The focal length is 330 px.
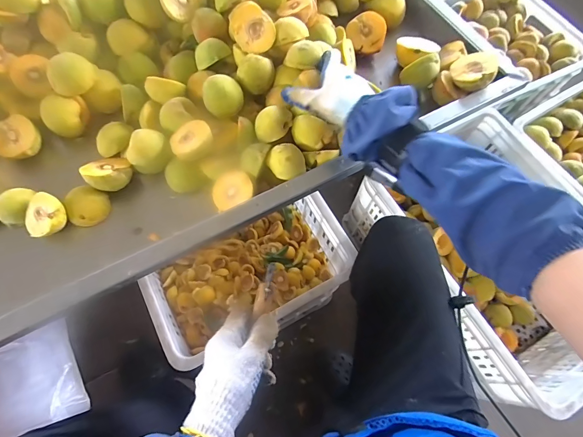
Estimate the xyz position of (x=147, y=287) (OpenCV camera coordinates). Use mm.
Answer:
(-241, 116, 551)

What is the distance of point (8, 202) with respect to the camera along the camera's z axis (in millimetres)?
442

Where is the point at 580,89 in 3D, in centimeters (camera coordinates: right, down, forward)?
(63.6, -28.4, 75.1)

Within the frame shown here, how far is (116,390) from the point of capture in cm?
66.4

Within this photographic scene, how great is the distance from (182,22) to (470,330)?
2.336ft

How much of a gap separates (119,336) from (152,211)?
0.39 meters

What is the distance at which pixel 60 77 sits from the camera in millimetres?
472

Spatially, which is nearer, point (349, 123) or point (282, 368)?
point (349, 123)

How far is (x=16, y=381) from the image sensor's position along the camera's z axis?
514 mm

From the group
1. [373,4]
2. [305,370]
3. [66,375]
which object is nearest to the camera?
[66,375]

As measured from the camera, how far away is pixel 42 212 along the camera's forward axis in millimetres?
434

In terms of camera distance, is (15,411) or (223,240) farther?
(223,240)

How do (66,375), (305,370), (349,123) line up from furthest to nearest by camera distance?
(305,370), (66,375), (349,123)

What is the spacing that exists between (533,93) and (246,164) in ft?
2.61

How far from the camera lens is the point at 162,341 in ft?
1.70

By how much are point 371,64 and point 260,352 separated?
1.838ft

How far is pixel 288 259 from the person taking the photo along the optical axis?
0.70 metres

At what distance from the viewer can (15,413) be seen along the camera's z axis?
48.9 centimetres

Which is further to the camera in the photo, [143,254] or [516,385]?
[516,385]

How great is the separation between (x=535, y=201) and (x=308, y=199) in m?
0.42

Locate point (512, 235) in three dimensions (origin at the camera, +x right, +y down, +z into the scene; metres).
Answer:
(0.197, 0.015, 0.301)

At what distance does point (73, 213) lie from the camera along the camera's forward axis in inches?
17.75

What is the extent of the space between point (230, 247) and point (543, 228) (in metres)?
0.54
